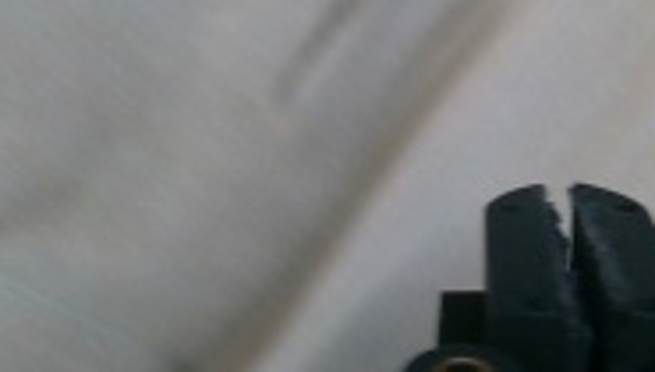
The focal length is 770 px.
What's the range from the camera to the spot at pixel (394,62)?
Close to 15.6 cm.

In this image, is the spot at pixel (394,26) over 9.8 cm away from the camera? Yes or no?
yes

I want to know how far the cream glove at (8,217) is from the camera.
About 15.3 cm.

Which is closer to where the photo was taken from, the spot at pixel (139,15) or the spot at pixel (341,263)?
The spot at pixel (341,263) is closer.

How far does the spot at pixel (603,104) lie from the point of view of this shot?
Depth: 14.5 cm.

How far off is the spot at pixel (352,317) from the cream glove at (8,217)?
Estimated: 6.5 cm.

